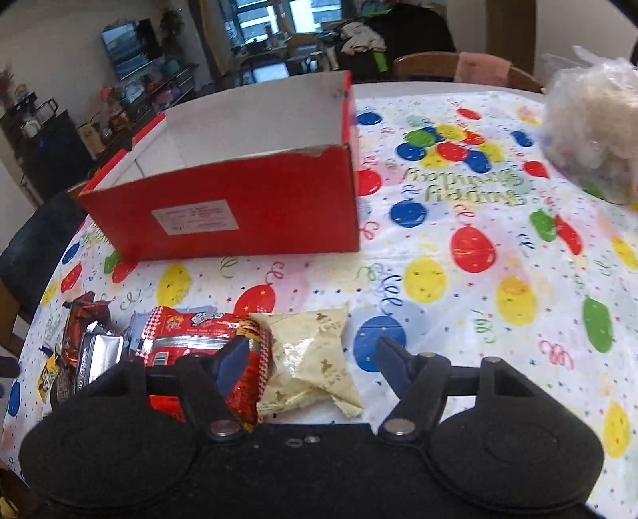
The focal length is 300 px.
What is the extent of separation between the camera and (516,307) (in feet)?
0.652

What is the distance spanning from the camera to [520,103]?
1.343ft

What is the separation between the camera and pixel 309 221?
0.783ft

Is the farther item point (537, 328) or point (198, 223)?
point (198, 223)

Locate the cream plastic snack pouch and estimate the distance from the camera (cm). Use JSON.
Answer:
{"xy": [311, 355], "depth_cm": 16.4}

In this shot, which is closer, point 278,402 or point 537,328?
point 278,402

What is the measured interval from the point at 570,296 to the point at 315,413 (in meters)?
0.234

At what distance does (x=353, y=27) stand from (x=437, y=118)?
1713 millimetres

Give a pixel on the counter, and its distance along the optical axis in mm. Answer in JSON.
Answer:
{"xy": [459, 279], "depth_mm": 227}

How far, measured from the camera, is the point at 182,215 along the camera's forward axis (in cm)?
24.2

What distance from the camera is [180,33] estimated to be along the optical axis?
3.117 meters

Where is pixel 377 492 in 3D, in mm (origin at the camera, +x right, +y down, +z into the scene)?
(10, 39, 38)

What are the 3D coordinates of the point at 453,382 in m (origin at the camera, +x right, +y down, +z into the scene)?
(0.042, 0.038, 0.081)

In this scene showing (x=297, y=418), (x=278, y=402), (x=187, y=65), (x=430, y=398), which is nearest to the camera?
(x=430, y=398)

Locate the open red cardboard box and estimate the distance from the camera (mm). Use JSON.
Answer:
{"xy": [239, 207], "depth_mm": 231}

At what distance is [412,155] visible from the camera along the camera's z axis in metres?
0.353

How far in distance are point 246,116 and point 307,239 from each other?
23.8cm

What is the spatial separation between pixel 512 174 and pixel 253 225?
309 millimetres

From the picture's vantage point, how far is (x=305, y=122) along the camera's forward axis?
37.6 cm

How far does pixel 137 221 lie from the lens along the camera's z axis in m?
0.252
